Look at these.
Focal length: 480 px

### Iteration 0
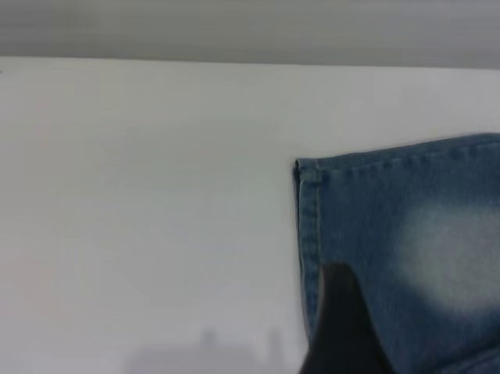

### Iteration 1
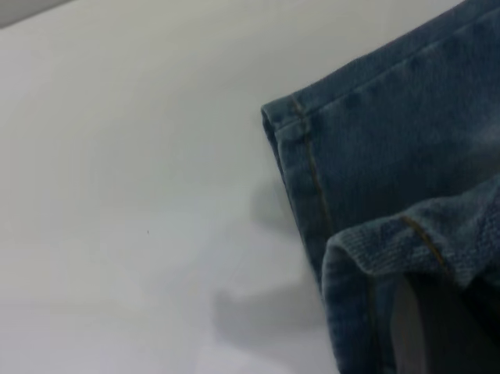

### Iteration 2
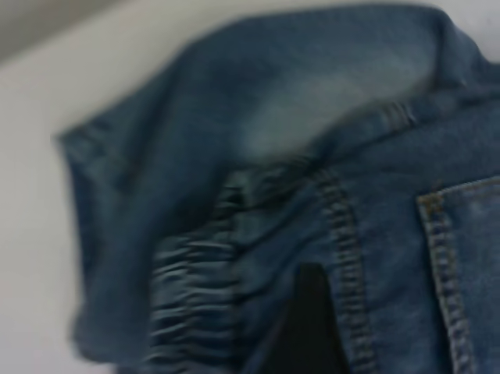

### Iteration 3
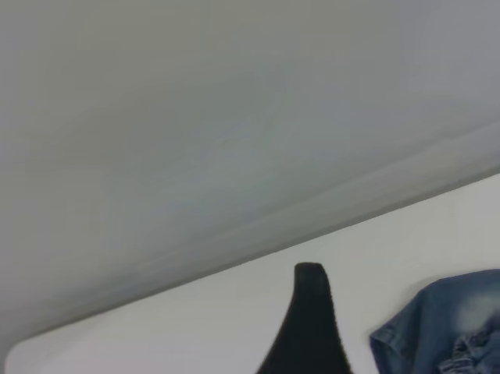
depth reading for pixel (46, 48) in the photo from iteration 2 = 29.5 cm
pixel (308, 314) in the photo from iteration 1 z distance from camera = 25.4 cm
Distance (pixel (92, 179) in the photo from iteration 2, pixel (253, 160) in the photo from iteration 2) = 10.1 cm
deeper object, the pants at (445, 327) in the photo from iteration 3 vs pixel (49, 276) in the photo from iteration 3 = pixel (49, 276) in the photo from iteration 3
